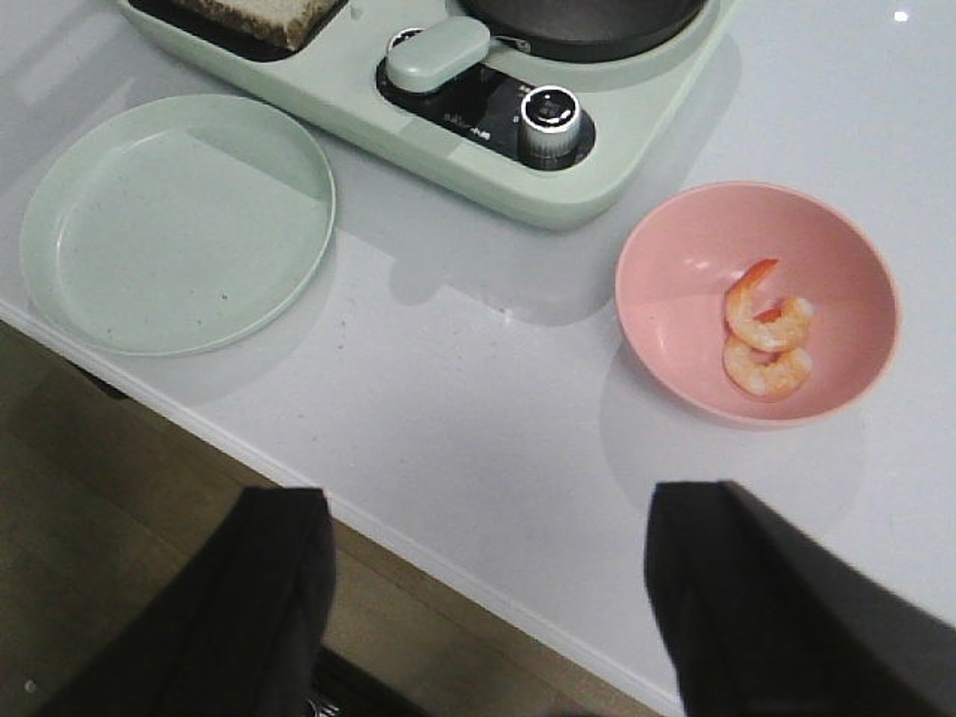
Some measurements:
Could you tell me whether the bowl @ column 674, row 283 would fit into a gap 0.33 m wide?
Yes.
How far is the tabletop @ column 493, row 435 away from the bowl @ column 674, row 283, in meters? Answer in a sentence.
The direct distance between the tabletop @ column 493, row 435 and the bowl @ column 674, row 283 works out to 0.131 m.
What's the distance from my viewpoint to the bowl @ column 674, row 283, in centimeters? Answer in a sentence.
Looking through the camera, the bowl @ column 674, row 283 is about 40.7 cm away.
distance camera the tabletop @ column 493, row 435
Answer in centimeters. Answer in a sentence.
The tabletop @ column 493, row 435 has a depth from the camera of 39.6 cm.
